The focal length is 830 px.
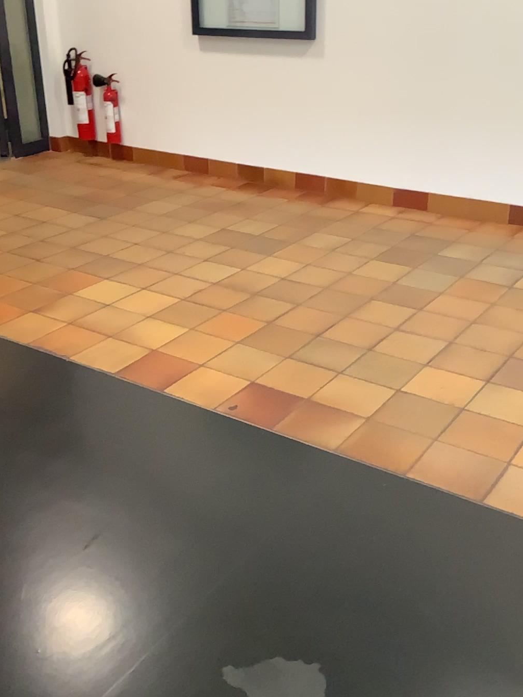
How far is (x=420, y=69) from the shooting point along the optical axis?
4.90 m

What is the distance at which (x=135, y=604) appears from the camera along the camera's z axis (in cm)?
211

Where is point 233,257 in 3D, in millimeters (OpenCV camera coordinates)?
(-150, -488, 4415)

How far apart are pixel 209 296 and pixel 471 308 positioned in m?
1.21

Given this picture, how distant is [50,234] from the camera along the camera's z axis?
4741 mm

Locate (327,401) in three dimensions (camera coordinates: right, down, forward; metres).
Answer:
(0.24, 0.19, 3.04)

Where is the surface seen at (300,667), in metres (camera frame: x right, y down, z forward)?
(0.09, 0.73, 1.93)

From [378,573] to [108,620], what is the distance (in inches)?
27.7

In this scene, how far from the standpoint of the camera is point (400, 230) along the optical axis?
4841mm

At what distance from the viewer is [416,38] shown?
15.9 ft

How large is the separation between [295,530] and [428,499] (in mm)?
426

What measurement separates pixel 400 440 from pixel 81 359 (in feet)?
4.43

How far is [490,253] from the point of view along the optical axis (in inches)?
176

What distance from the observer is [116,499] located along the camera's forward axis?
2511 mm

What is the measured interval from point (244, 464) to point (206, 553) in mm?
450

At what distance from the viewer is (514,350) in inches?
133

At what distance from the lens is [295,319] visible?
3.69 metres
